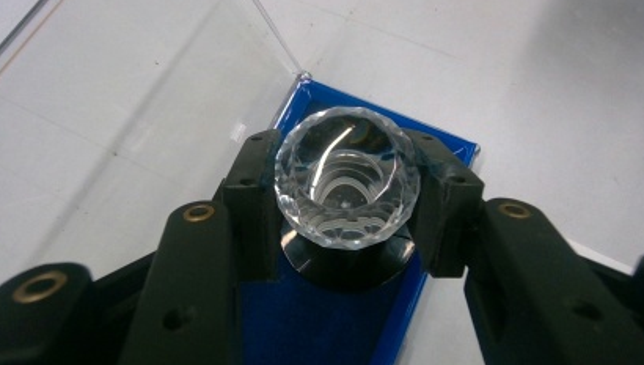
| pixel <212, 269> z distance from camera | 60 mm |
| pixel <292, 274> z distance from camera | 132 mm |
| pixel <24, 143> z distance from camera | 171 mm |
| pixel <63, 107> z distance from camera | 176 mm |
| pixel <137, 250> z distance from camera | 153 mm |
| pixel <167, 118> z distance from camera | 171 mm |
